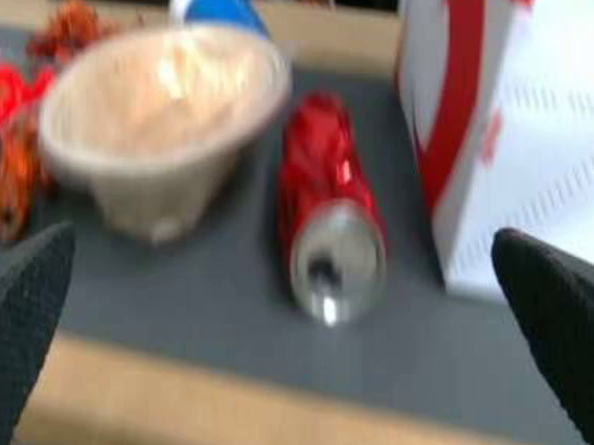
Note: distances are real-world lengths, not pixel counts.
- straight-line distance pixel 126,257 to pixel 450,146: 21.4 centimetres
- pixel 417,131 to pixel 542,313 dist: 29.2 centimetres
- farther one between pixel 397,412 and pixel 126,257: Pixel 126,257
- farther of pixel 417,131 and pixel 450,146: Pixel 417,131
